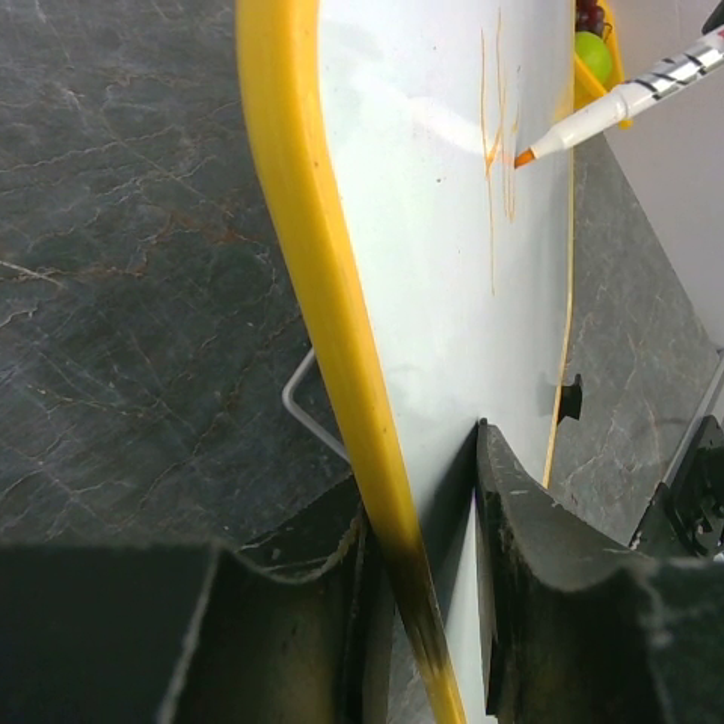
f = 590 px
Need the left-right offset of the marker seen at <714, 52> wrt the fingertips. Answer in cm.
8.1 cm right
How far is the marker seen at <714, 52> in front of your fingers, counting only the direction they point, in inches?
~3.8 in
